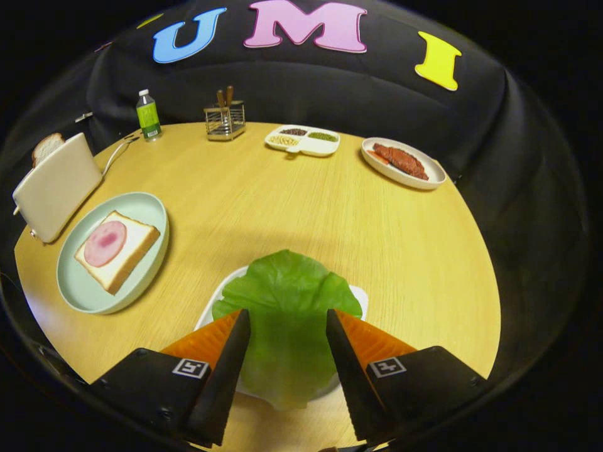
- distance from camera to the surface at (233, 292) (cm): 15.7
- the desk at pixel (274, 208) range from camera (cm): 28.6
- the leafy greens at pixel (286, 314) vs the surface at (282, 116) nearer: leafy greens at pixel (286, 314)
- the surface at (411, 221) camera distance (cm): 28.5
- est. distance the leafy greens at pixel (286, 314) to the desk at pixel (274, 208) (cm): 17.8
